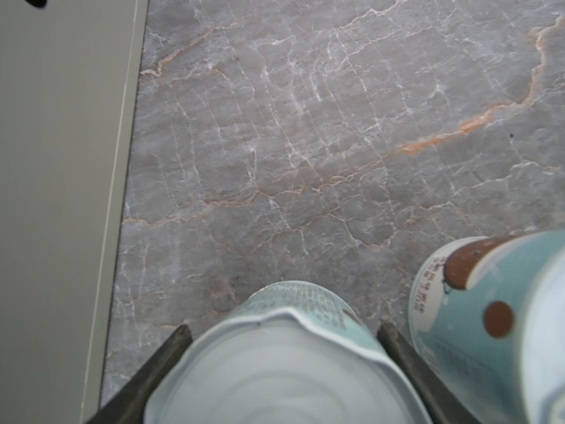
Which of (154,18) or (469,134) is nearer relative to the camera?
(469,134)

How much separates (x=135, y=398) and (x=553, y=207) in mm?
190

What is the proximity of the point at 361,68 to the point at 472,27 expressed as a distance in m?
0.07

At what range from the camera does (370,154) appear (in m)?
0.13

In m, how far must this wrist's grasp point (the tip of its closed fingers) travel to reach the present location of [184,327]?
0.04

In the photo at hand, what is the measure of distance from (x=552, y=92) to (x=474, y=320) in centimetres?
14.1

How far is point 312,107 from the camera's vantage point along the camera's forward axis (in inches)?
5.43

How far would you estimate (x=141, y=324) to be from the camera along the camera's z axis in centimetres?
12.7

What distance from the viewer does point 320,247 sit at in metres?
0.12

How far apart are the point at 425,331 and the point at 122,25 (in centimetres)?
21.7

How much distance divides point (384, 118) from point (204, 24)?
129 mm

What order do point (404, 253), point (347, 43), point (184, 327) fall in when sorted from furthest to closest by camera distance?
point (347, 43)
point (404, 253)
point (184, 327)

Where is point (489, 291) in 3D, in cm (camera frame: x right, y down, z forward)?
(6.0, 2.1, 6.9)

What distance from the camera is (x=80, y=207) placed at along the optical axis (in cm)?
11.3

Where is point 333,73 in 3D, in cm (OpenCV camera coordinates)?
(3.1, -7.8, 14.0)

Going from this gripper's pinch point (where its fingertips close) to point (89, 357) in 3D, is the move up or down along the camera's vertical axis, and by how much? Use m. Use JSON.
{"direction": "down", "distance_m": 0.018}

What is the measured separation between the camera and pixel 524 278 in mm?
62

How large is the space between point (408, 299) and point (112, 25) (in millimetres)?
207

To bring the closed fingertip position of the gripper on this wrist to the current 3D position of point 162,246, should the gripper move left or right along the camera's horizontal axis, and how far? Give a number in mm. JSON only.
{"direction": "left", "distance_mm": 65}

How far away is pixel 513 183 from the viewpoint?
0.400 ft

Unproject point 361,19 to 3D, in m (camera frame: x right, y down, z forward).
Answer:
(0.049, -0.112, 0.145)

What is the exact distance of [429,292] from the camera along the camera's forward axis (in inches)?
4.00

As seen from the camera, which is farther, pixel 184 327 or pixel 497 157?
pixel 497 157

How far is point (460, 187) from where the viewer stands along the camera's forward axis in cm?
12.4

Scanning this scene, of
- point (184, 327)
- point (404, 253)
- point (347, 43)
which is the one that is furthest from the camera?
point (347, 43)

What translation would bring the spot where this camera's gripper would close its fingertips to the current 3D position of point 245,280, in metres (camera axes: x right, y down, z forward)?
(-0.019, -0.014, 0.030)

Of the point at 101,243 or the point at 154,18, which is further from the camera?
the point at 154,18
